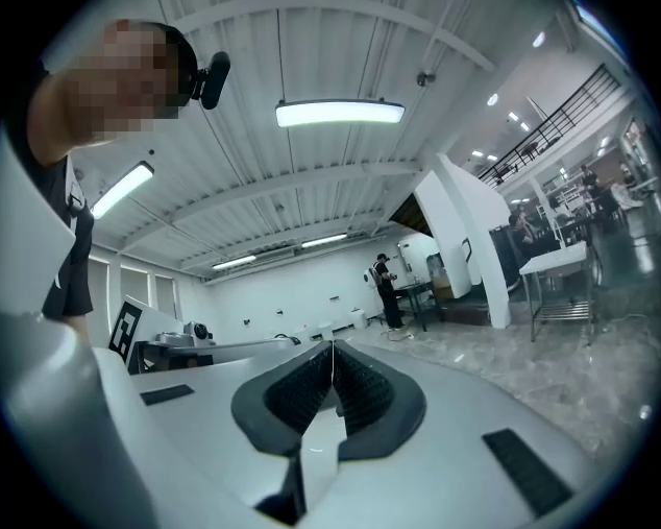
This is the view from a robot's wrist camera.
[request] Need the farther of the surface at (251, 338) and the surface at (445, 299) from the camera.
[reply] the surface at (251, 338)
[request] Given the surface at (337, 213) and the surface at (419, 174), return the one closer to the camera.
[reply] the surface at (419, 174)
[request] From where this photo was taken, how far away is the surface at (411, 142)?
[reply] 1.81m
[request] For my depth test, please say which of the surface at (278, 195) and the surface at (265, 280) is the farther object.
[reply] the surface at (265, 280)
